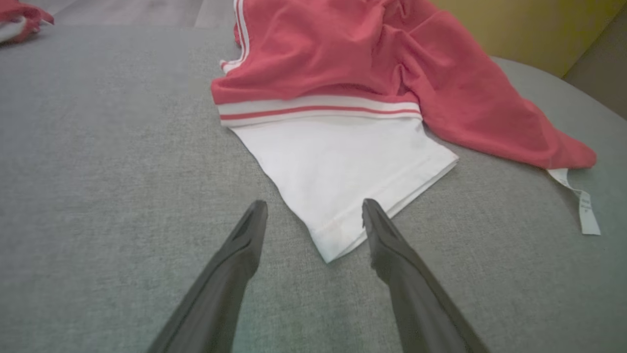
<question>how far between the garment at (343, 63) and the spot at (291, 283)</question>
<answer>15.1cm</answer>
<question>What is the depth separation between the spot at (383, 255) and the spot at (89, 196), the farther of the two?</question>
<answer>4.5cm</answer>
<question>what is distance of the garment at (343, 63) to the camera</question>
<answer>17.2cm</answer>
<question>Report the depth value at the spot at (291, 283).</question>
<answer>12.0cm</answer>
<question>how far past the spot at (245, 170) is the spot at (269, 42), depth-wise</question>
<answer>2.5cm</answer>
<question>Work out how far the spot at (501, 200) is from the camera's viewpoint.</question>
<answer>17.6cm</answer>
<question>what is distance of the spot at (315, 154) to the camera</question>
<answer>16.6cm</answer>
<question>The spot at (89, 196) is how far from the spot at (269, 42)?</question>
<answer>15.3cm</answer>
